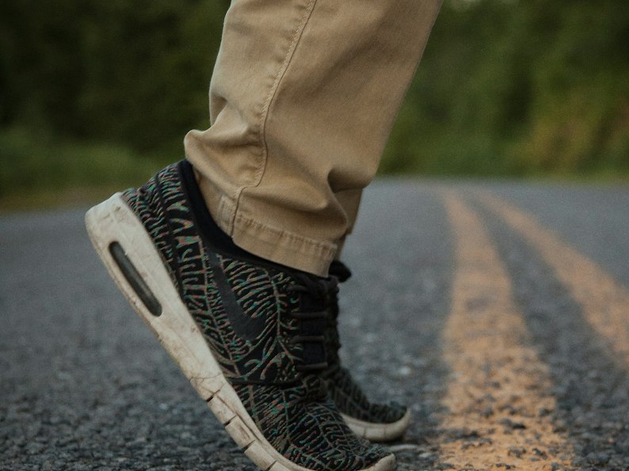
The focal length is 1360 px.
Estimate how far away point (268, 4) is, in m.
0.973
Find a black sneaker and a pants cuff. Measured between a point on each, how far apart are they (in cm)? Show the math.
Black sneaker: pixel (234, 331), depth ~ 99.3 cm
Pants cuff: pixel (268, 236), depth ~ 98.4 cm
Gap in the image plane ~ 7.4 cm
Depth gap = 99.3 - 98.4 = 0.9 cm
Distance = sqrt(gap in the image plane**2 + depth gap**2) = sqrt(7.4**2 + 0.9**2) = 7.5 cm
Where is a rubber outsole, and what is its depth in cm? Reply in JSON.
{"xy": [192, 347], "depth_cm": 99.9}
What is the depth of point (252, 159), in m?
0.977
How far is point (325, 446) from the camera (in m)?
0.969
